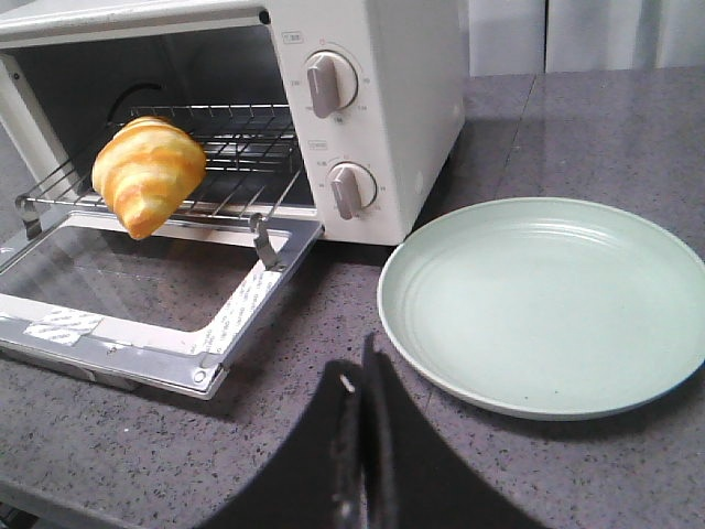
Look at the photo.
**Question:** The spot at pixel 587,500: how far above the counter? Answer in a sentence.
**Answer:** Its height is 0.0 centimeters.

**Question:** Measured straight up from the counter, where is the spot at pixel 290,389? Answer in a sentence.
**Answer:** It's 0.0 centimeters up.

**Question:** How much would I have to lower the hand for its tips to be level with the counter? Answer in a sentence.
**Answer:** The drop is 16.5 centimeters.

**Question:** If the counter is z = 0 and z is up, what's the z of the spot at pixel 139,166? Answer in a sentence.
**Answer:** Its height is 10.9 centimeters.

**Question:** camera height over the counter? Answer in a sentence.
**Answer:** It's 25.8 centimeters up.

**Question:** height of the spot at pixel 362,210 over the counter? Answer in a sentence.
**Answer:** Its height is 5.8 centimeters.

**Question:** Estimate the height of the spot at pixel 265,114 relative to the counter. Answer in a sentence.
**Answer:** Its height is 3.9 centimeters.

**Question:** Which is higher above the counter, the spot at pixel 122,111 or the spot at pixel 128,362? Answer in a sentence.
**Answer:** The spot at pixel 122,111 is higher.

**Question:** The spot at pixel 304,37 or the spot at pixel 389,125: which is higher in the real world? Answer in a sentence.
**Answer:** It's the spot at pixel 304,37.

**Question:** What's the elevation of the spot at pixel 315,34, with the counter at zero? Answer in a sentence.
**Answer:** Its height is 17.8 centimeters.

